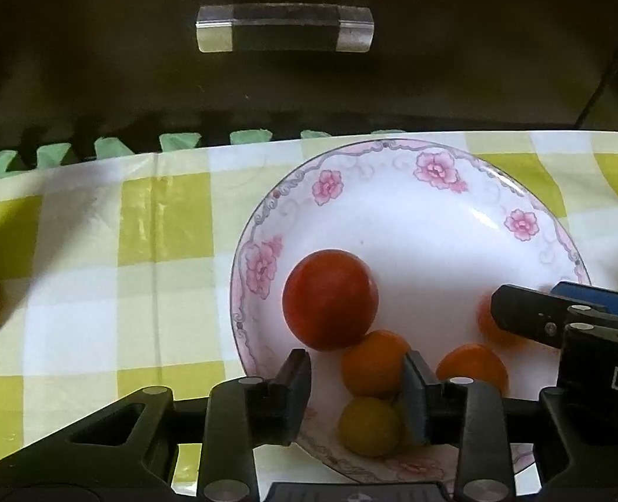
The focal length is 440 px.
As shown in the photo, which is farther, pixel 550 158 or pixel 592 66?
pixel 550 158

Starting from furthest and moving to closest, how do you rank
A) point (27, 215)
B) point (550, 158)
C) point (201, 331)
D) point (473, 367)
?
1. point (550, 158)
2. point (27, 215)
3. point (201, 331)
4. point (473, 367)

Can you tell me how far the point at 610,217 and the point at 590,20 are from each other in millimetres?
138

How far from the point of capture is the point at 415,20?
216 millimetres

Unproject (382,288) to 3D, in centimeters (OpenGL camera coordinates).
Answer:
(3.8, -1.9, -22.3)

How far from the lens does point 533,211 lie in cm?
22.4

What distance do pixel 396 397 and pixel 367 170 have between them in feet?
0.41

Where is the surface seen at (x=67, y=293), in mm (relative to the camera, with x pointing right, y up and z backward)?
(-133, -22, -214)

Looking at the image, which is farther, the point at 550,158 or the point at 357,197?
the point at 550,158

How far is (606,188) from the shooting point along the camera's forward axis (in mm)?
268

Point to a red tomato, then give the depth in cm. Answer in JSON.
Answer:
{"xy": [331, 301], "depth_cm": 17.8}

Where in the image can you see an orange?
(491, 326)

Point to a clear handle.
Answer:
(284,27)

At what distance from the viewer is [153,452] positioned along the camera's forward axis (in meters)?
0.07

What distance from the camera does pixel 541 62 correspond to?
9.38 inches

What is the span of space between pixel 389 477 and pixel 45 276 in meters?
0.20

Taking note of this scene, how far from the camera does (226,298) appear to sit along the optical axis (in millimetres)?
221

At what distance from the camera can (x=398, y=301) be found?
0.22 meters

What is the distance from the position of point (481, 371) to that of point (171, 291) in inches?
6.12

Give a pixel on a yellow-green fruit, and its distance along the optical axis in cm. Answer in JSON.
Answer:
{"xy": [369, 423], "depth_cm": 16.0}

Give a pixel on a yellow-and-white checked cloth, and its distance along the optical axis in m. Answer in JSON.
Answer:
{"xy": [65, 274], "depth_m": 0.219}

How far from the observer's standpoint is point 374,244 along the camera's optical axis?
0.767 feet
